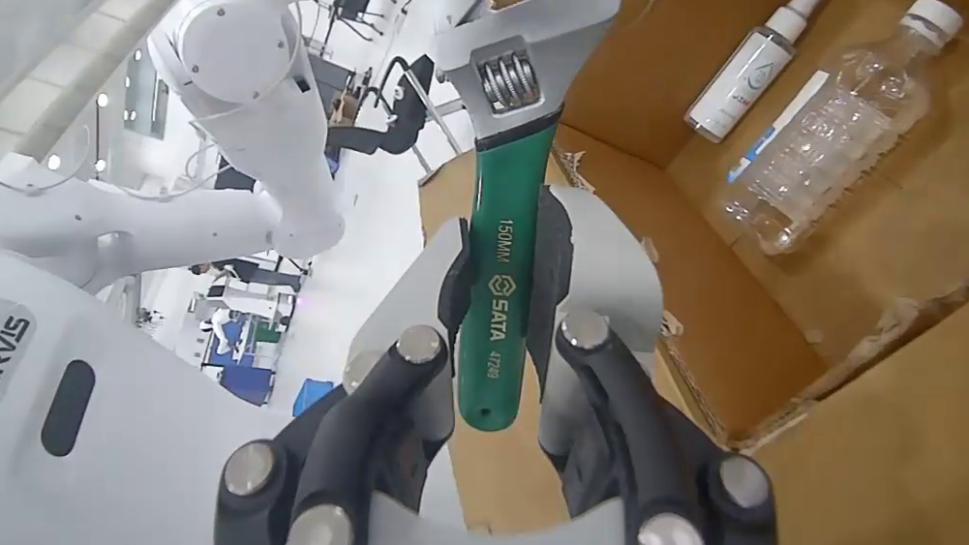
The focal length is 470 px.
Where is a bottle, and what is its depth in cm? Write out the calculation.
Location: (858, 111)
Opposite edges: (740, 224), (954, 10)
Size in pixels = sqrt((954 - 740)**2 + (224 - 10)**2) = 303 px
True size ~ 17.9 cm
Distance = focal length * true size / size in pixels = 470 * 17.9 / 303 = 27.8 cm
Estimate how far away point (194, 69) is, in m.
0.34
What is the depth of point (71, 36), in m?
4.67
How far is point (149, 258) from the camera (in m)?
0.51
